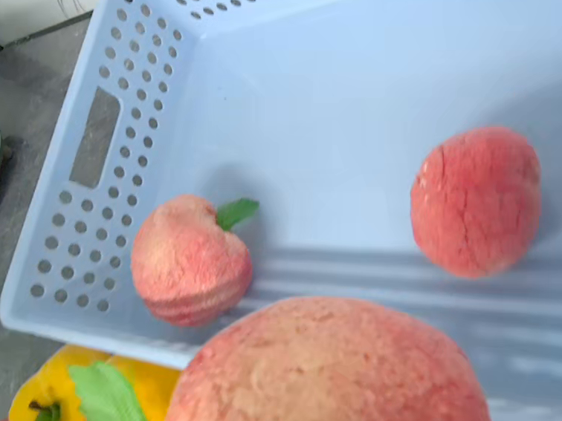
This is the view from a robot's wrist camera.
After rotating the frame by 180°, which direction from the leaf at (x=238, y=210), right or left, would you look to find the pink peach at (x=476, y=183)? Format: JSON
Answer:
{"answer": "left"}
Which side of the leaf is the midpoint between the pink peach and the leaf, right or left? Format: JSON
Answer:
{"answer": "right"}
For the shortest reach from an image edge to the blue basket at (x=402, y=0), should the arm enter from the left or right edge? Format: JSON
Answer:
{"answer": "right"}
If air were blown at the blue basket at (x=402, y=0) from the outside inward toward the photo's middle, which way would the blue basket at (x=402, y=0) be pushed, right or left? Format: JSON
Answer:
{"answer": "left"}
